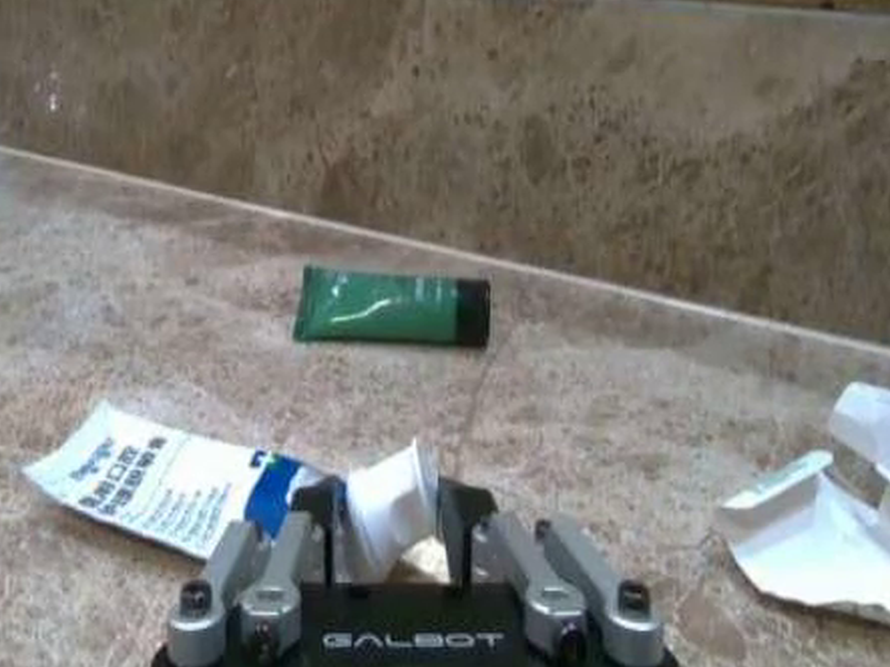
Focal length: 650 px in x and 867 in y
Out of the small green tube near (392, 308) and the white tube near (181, 485), which one is the farther away? Reply in plain English.

the small green tube

Need the small green tube near (392, 308)'s length. [inches] Roughly is fine. Reply in plain English.

I make the small green tube near (392, 308) about 4 in.

distance from the white tube near (181, 485) to the opened white packet in inches? Roughly is fine. Reply in plain English.

Straight line: 10 in.

